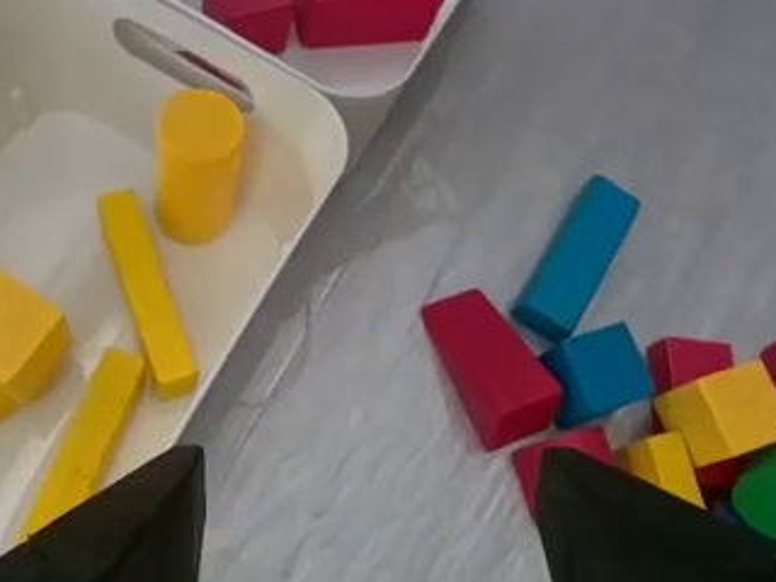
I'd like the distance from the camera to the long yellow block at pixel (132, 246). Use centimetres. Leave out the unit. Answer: 28.6
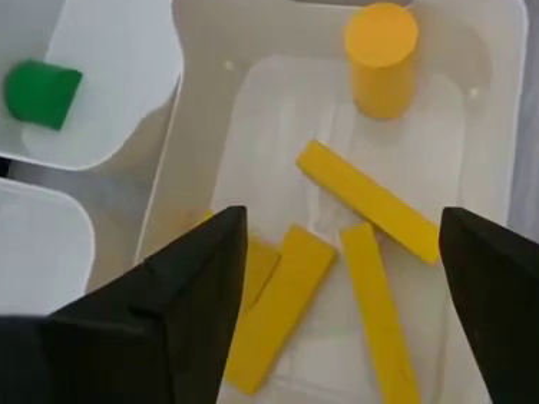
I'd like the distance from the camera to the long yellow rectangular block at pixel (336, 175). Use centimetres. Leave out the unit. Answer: 21.7
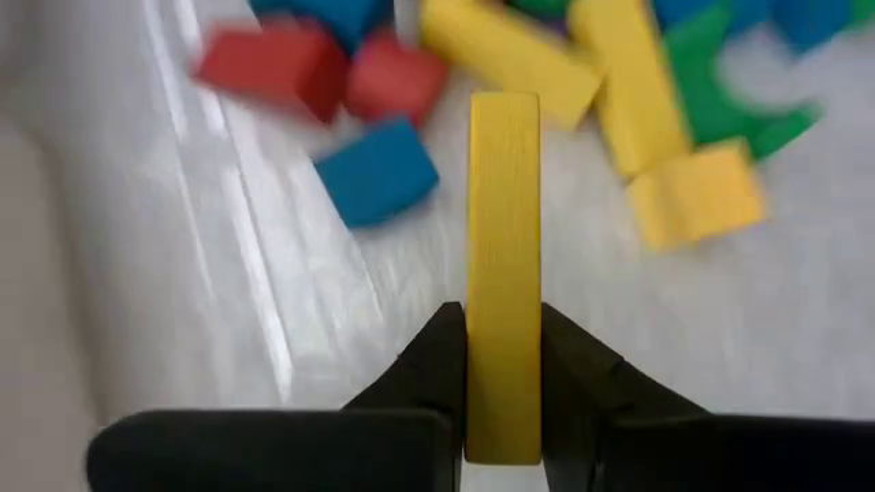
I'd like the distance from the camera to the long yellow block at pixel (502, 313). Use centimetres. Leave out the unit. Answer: 8.4
